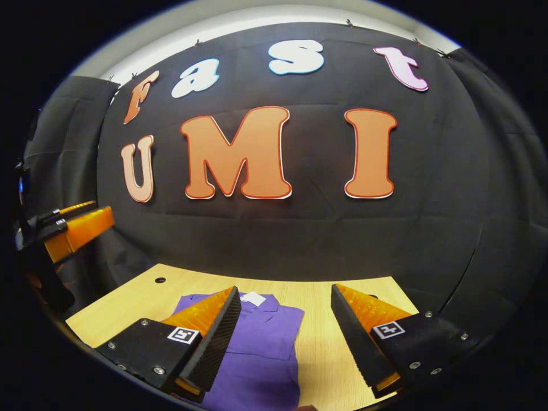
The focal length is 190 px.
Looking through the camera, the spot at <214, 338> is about 2.8 in away.
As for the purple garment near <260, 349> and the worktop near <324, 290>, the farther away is the worktop.
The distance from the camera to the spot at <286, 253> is 24.2 in.
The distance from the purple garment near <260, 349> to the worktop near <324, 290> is 13.9 in.
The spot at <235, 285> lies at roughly 25.4 in from the camera.
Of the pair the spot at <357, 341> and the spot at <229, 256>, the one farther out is the spot at <229, 256>.
